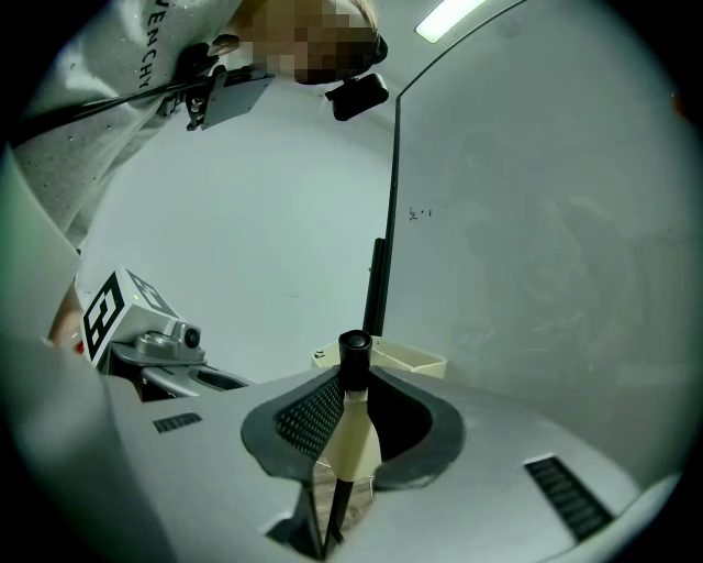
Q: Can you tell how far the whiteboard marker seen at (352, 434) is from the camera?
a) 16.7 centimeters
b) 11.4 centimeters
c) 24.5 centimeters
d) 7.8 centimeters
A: b
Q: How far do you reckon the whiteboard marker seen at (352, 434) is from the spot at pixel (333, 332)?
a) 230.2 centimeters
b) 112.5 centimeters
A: b
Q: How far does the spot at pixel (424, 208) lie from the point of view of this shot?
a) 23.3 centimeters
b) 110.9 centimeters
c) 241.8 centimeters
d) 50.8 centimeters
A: a
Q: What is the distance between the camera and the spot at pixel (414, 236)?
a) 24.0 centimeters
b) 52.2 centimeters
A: a
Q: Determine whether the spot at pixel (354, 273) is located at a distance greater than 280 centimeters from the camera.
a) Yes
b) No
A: b
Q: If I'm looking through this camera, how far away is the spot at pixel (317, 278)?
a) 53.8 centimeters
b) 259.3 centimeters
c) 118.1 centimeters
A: c
